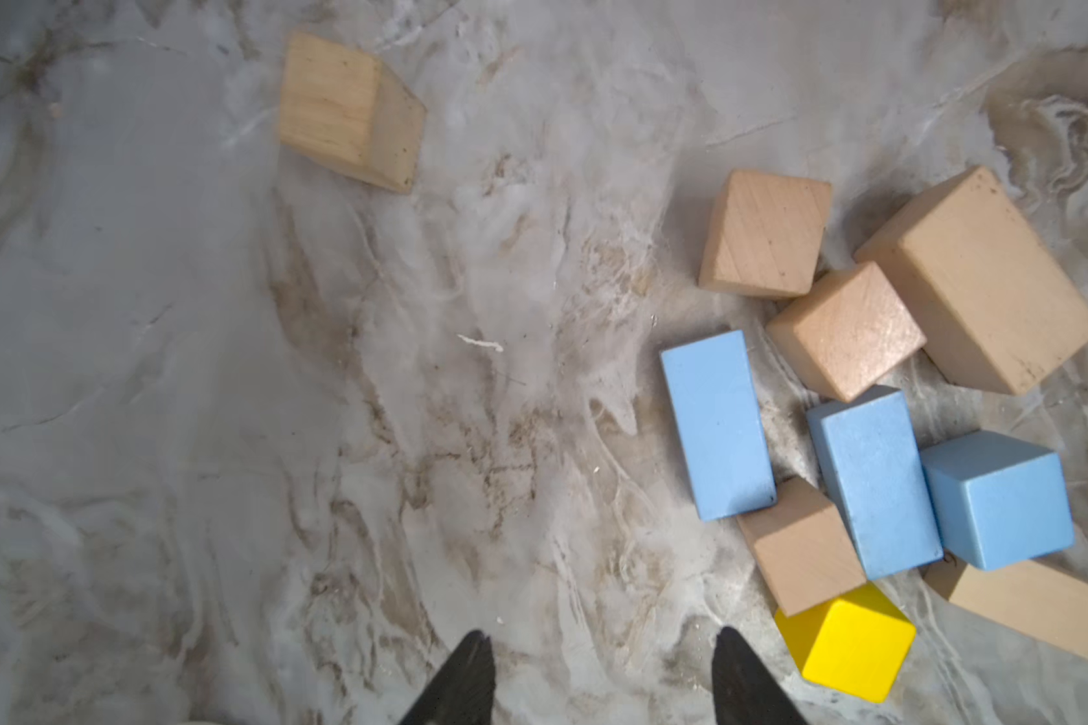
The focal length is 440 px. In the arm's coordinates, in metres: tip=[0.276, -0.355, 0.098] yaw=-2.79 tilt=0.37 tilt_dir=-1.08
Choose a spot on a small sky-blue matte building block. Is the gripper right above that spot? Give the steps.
Small sky-blue matte building block: pixel (994, 478)
Going straight down, the gripper lands at: (616, 509)
Gap right in the picture ≈ 0.120 m
Gap up in the picture ≈ 0.022 m
Picture right, in the arm's axes = (cos(yaw), sin(yaw)) = (cos(-2.79), sin(-2.79)) = (-0.939, -0.344)
Picture up, in the arm's axes = (-sin(yaw), cos(yaw)) = (0.344, -0.939)
Move = gap right × picture right + gap up × picture up = 0.120 × (-0.939, -0.344) + 0.022 × (0.344, -0.939) = (-0.105, -0.062) m
Goal = tip + move = (0.276, -0.355) + (-0.105, -0.062) = (0.171, -0.417) m
Length of the move = √((-0.105)² + (-0.062)²) = 0.122 m
Lined up (within 0.02 m)? 0.122 ≥ 0.02, so no
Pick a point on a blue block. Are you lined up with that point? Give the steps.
Blue block: pixel (709, 365)
Going straight down, the gripper lands at: (616, 509)
Gap right in the picture ≈ 0.033 m
Gap up in the picture ≈ 0.055 m
Picture right, in the arm's axes = (cos(yaw), sin(yaw)) = (cos(-2.79), sin(-2.79)) = (-0.939, -0.344)
Picture up, in the arm's axes = (-sin(yaw), cos(yaw)) = (0.344, -0.939)
Move = gap right × picture right + gap up × picture up = 0.033 × (-0.939, -0.344) + 0.055 × (0.344, -0.939) = (-0.012, -0.063) m
Goal = tip + move = (0.276, -0.355) + (-0.012, -0.063) = (0.264, -0.418) m
Length of the move = √((-0.012)² + (-0.063)²) = 0.064 m
Lined up (within 0.02 m)? 0.064 ≥ 0.02, so no
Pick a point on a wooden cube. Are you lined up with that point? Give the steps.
Wooden cube: pixel (350, 114)
Going straight down, the gripper lands at: (616, 509)
Gap right in the picture ≈ -0.078 m
Gap up in the picture ≈ 0.127 m
Picture right, in the arm's axes = (cos(yaw), sin(yaw)) = (cos(-2.79), sin(-2.79)) = (-0.939, -0.344)
Picture up, in the arm's axes = (-sin(yaw), cos(yaw)) = (0.344, -0.939)
Move = gap right × picture right + gap up × picture up = -0.078 × (-0.939, -0.344) + 0.127 × (0.344, -0.939) = (0.117, -0.092) m
Goal = tip + move = (0.276, -0.355) + (0.117, -0.092) = (0.393, -0.447) m
Length of the move = √(0.117² + (-0.092)²) = 0.149 m
Lined up (within 0.02 m)? 0.149 ≥ 0.02, so no
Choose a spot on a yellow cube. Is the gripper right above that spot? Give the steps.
Yellow cube: pixel (851, 637)
Going straight down, the gripper lands at: (616, 509)
Gap right in the picture ≈ 0.080 m
Gap up in the picture ≈ -0.031 m
Picture right, in the arm's axes = (cos(yaw), sin(yaw)) = (cos(-2.79), sin(-2.79)) = (-0.939, -0.344)
Picture up, in the arm's axes = (-sin(yaw), cos(yaw)) = (0.344, -0.939)
Move = gap right × picture right + gap up × picture up = 0.080 × (-0.939, -0.344) + (-0.031) × (0.344, -0.939) = (-0.086, 0.002) m
Goal = tip + move = (0.276, -0.355) + (-0.086, 0.002) = (0.190, -0.353) m
Length of the move = √((-0.086)² + 0.002²) = 0.086 m
Lined up (within 0.02 m)? 0.086 ≥ 0.02, so no
